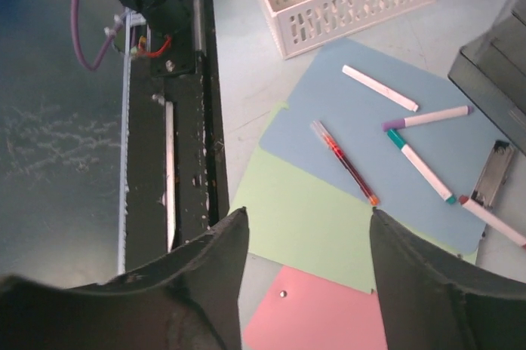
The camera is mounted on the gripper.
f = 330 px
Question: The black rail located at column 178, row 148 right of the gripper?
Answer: No.

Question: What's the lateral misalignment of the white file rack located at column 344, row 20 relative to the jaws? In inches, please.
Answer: Something like 2.0 inches to the right.

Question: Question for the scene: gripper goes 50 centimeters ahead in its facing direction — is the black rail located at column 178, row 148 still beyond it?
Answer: No.

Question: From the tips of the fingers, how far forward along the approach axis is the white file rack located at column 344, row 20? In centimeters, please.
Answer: About 39.8 centimeters, forward only.

